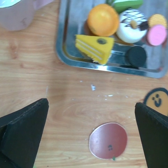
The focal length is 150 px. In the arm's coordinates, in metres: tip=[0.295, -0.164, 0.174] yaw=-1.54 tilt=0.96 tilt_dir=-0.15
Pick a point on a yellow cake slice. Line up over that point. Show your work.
Yellow cake slice: pixel (94, 45)
Spot straight below the gripper: (71, 99)
Offset right in the picture ≈ 0.033 m
Offset up in the picture ≈ 0.099 m
Picture right, in the arm's axes = (cos(yaw), sin(yaw)) = (cos(-1.54), sin(-1.54)) = (0.031, -1.000)
Picture up, in the arm's axes = (-sin(yaw), cos(yaw)) = (1.000, 0.031)
Move = offset right × picture right + offset up × picture up = 0.033 × (0.031, -1.000) + 0.099 × (1.000, 0.031) = (0.100, -0.030) m
Goal = tip + move = (0.295, -0.164) + (0.100, -0.030) = (0.395, -0.194) m
Distance to move = √(0.100² + (-0.030)²) = 0.104 m
Lined up to begin with (within 0.02 m)? 0.104 ≥ 0.02, so no
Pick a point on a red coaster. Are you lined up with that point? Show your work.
Red coaster: pixel (107, 140)
Spot straight below the gripper: (71, 99)
Offset right in the picture ≈ 0.080 m
Offset up in the picture ≈ -0.086 m
Picture right, in the arm's axes = (cos(yaw), sin(yaw)) = (cos(-1.54), sin(-1.54)) = (0.031, -1.000)
Picture up, in the arm's axes = (-sin(yaw), cos(yaw)) = (1.000, 0.031)
Move = offset right × picture right + offset up × picture up = 0.080 × (0.031, -1.000) + (-0.086) × (1.000, 0.031) = (-0.084, -0.083) m
Goal = tip + move = (0.295, -0.164) + (-0.084, -0.083) = (0.211, -0.247) m
Distance to move = √((-0.084)² + (-0.083)²) = 0.118 m
Lined up (within 0.02 m)? 0.118 ≥ 0.02, so no
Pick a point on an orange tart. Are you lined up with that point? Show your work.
Orange tart: pixel (102, 19)
Spot straight below the gripper: (71, 99)
Offset right in the picture ≈ 0.050 m
Offset up in the picture ≈ 0.156 m
Picture right, in the arm's axes = (cos(yaw), sin(yaw)) = (cos(-1.54), sin(-1.54)) = (0.031, -1.000)
Picture up, in the arm's axes = (-sin(yaw), cos(yaw)) = (1.000, 0.031)
Move = offset right × picture right + offset up × picture up = 0.050 × (0.031, -1.000) + 0.156 × (1.000, 0.031) = (0.158, -0.045) m
Goal = tip + move = (0.295, -0.164) + (0.158, -0.045) = (0.453, -0.209) m
Distance to move = √(0.158² + (-0.045)²) = 0.164 m
Lined up (within 0.02 m)? 0.164 ≥ 0.02, so no
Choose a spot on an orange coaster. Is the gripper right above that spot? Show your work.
Orange coaster: pixel (158, 100)
Spot straight below the gripper: (71, 99)
Offset right in the picture ≈ 0.203 m
Offset up in the picture ≈ 0.000 m
Picture right, in the arm's axes = (cos(yaw), sin(yaw)) = (cos(-1.54), sin(-1.54)) = (0.031, -1.000)
Picture up, in the arm's axes = (-sin(yaw), cos(yaw)) = (1.000, 0.031)
Move = offset right × picture right + offset up × picture up = 0.203 × (0.031, -1.000) + 0.000 × (1.000, 0.031) = (0.006, -0.203) m
Goal = tip + move = (0.295, -0.164) + (0.006, -0.203) = (0.301, -0.367) m
Distance to move = √(0.006² + (-0.203)²) = 0.203 m
Lined up (within 0.02 m)? 0.203 ≥ 0.02, so no
